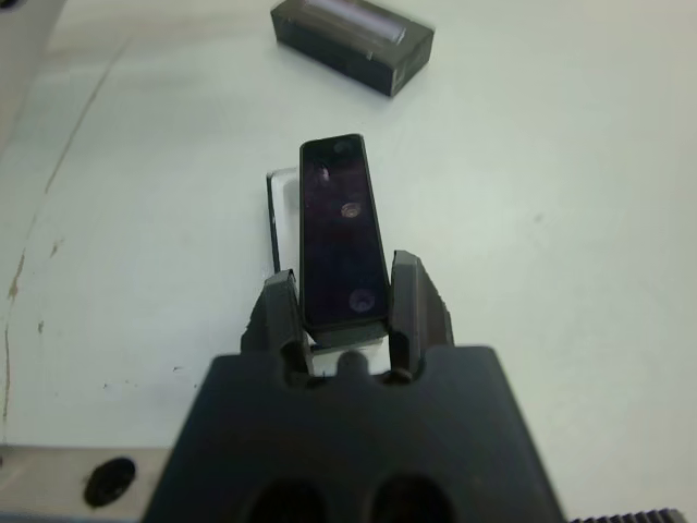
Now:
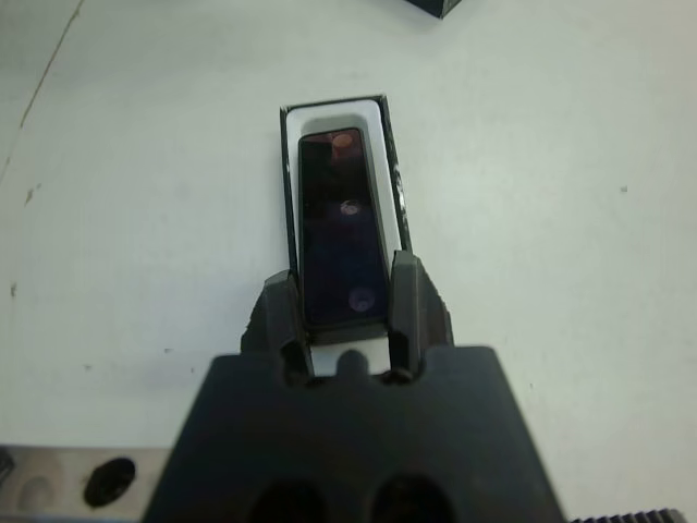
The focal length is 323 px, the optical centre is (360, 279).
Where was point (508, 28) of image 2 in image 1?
[443, 101]
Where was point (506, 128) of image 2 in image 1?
[444, 178]
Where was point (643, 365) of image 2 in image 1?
[565, 358]
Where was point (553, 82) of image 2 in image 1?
[480, 140]
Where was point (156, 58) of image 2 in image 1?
[162, 134]
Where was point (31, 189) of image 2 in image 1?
[56, 243]
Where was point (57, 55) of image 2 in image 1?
[76, 132]
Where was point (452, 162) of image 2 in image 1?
[403, 207]
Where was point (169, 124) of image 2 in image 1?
[174, 187]
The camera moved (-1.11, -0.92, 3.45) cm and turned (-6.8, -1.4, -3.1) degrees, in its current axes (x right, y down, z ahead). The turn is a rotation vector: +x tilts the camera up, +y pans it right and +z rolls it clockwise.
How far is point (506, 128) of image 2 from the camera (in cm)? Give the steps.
Match in image 1: (444, 178)
Lens distortion: small
Corrected for the turn = (444, 178) rotated by (6.8, 1.4, 3.1) degrees = (463, 138)
Parallax in x = 463 − 506 = -43 px
Pixels from centre = 463 − 360 = 103 px
Depth = (focal length × move right − pixels from centre × move ahead) / parallax = (323 × (-1.11) − 103 × 3.45) / (-43) = (-358.53 − 355.35) / (-43) = -713.88 / (-43) = 16.6 cm
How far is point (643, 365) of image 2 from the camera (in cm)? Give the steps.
Match in image 1: (565, 358)
Lens distortion: small
Corrected for the turn = (565, 358) rotated by (6.8, 1.4, 3.1) degrees = (568, 330)
Parallax in x = 568 − 643 = -75 px
Pixels from centre = 568 − 360 = 208 px
Depth = (focal length × move right − pixels from centre × move ahead) / parallax = (323 × (-1.11) − 208 × 3.45) / (-75) = (-358.53 − 717.6) / (-75) = -1076.13 / (-75) = 14.3 cm
